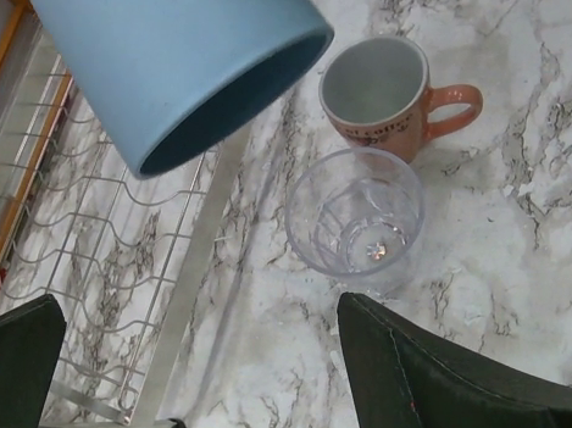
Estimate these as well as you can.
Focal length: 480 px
Input: How much does the orange mug located at x=379, y=99 measure along its longest side?
(A) 0.09 m
(B) 0.19 m
Output: A
Input: The orange mug located at x=379, y=99 or the dish rack located at x=84, y=233: which one is farther away from the camera?
(A) the orange mug
(B) the dish rack
Output: B
Input: How much distance separates the camera from the light blue cup located at x=182, y=46?
(A) 0.09 m
(B) 0.12 m
(C) 0.17 m
Output: B
